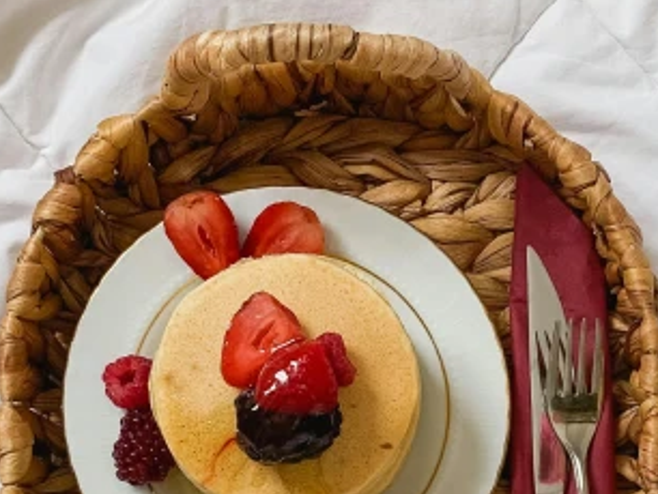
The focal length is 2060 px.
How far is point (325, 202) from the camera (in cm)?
90.6
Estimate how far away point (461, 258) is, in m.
0.930
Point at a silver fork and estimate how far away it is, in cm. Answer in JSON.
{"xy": [575, 437], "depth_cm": 89.5}
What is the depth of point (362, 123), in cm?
92.6
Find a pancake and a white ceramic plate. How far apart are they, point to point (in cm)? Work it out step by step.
Pancake: pixel (360, 402), depth ≈ 87.0 cm
White ceramic plate: pixel (420, 484), depth ≈ 90.0 cm
Gap across the image ≈ 4.2 cm
Depth gap = 90.0 - 87.0 = 3.0 cm
Total distance = √(gap across the image² + depth gap²) = √(4.2² + 3.0²) = 5.2 cm
